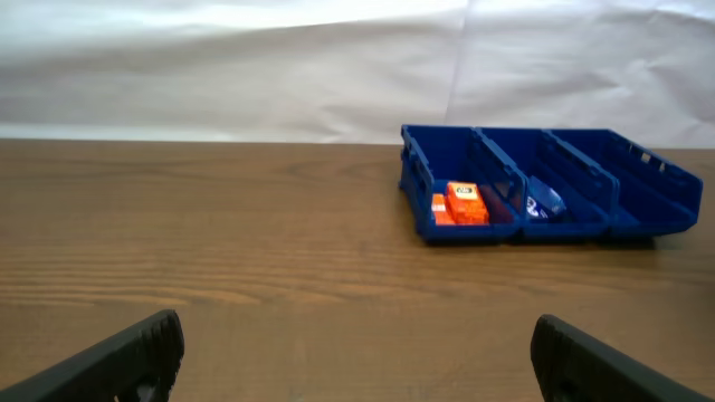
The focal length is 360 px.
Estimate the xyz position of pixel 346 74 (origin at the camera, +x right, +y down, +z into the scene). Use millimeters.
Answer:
(-4, -195, 552)

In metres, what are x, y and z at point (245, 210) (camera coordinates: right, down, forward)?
(-0.124, 0.010, 0.432)

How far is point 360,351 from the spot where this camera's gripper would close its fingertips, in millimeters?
199

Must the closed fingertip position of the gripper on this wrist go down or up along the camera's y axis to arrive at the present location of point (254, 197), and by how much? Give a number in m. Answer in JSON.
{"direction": "up", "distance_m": 0.042}

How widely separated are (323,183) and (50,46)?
17.31 inches

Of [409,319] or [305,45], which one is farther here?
[305,45]

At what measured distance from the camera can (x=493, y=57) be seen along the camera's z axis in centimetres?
55.1

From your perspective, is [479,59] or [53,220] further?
[479,59]

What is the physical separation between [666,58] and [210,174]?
72.9cm

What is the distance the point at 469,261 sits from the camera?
0.373 m

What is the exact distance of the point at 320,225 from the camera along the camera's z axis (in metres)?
0.415

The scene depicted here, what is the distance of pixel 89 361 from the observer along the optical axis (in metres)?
0.070

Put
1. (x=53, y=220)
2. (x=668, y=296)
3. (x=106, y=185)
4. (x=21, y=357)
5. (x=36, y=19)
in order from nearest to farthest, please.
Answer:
(x=21, y=357) < (x=668, y=296) < (x=53, y=220) < (x=106, y=185) < (x=36, y=19)

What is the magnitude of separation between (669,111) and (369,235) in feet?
2.003

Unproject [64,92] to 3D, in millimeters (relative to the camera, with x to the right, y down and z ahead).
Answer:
(-435, -168, 547)

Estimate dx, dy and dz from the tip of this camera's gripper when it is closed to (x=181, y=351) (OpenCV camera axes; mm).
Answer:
(-48, 7, 5)

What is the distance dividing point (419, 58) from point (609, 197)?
1.042 ft

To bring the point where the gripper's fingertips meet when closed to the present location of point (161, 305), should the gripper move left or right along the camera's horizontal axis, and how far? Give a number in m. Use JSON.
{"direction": "left", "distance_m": 0.160}

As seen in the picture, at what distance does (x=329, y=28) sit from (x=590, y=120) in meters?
0.469

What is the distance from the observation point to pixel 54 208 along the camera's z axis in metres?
0.418

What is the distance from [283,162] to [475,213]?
29.0 cm

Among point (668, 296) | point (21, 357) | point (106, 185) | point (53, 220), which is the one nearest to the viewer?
point (21, 357)

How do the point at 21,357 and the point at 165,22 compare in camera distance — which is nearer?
the point at 21,357

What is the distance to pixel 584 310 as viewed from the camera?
1.059 feet

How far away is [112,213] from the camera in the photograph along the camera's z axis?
413mm

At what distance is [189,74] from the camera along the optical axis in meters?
0.542

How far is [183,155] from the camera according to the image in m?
0.549
